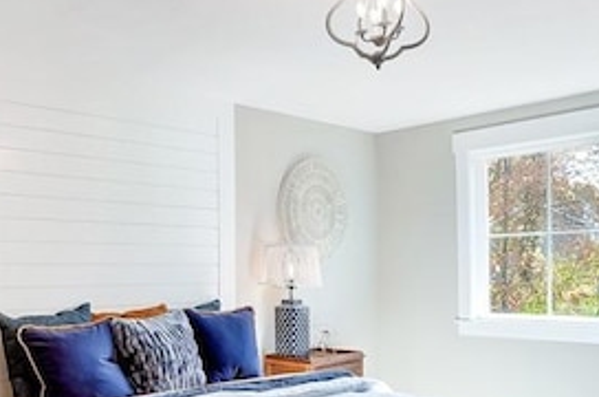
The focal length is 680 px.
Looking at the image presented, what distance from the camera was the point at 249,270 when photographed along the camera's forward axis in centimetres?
438

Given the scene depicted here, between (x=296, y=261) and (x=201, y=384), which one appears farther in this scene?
(x=296, y=261)

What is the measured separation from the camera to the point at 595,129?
15.1ft

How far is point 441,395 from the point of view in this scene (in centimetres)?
507

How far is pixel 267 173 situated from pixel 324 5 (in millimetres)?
1768

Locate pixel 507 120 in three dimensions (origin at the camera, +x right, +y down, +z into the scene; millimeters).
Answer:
(1288, -473, 4940)

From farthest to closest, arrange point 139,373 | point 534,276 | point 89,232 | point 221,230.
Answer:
point 534,276
point 221,230
point 89,232
point 139,373

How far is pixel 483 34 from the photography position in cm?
344

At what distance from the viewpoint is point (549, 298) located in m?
4.85

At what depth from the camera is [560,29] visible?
11.4 ft

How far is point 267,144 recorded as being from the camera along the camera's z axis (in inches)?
181

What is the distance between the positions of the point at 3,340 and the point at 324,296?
8.27 ft

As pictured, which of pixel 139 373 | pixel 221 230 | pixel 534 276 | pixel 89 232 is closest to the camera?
pixel 139 373

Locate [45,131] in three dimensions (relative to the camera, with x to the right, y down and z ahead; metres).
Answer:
(-1.29, -0.35, 3.35)

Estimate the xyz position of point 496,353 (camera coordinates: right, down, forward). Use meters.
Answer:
(1.27, 1.06, 4.87)

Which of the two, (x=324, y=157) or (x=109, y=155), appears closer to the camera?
(x=109, y=155)

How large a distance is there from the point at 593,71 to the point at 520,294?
1.53 m

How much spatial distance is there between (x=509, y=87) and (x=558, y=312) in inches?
59.0

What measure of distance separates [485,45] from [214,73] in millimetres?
1308

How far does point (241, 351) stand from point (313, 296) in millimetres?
1446

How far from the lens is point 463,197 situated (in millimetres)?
5070

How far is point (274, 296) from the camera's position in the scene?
4.50 meters

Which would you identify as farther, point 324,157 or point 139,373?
point 324,157
